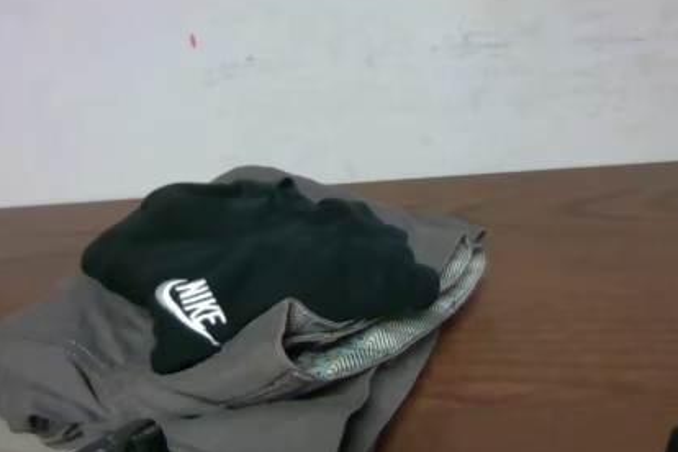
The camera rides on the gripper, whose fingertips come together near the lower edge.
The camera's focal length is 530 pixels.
Input: Along the gripper's pointing direction, how far is the fingertip plane from the grey garment @ (279, 447)? Use mm. A rough figure will do. Format: JSON
Output: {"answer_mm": 94}
Input: Along the gripper's pointing direction, how far is the fingertip plane from the logo? Use mm. A rough figure will do. Format: JSON
Output: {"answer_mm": 148}
Input: Along the gripper's pointing direction, how far is the fingertip plane from the fabric @ (225, 248)? Use mm. A rough figure will do. Format: JSON
Output: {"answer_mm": 198}
Input: how much do we shift the wrist sideways to center the fingers on the logo
Use mm. A rough figure will do. Format: JSON Positive means left.
Output: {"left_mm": 107}
Input: In the gripper's own coordinates, how far up or down is the grey garment @ (279, 447) from its approach axis? Use mm. A rough figure will do. Format: JSON Count up as positive.
Output: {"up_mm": -98}
Input: Must the end effector translate rightward to align with the grey garment @ (279, 447)? Format: JSON
Output: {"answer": false}
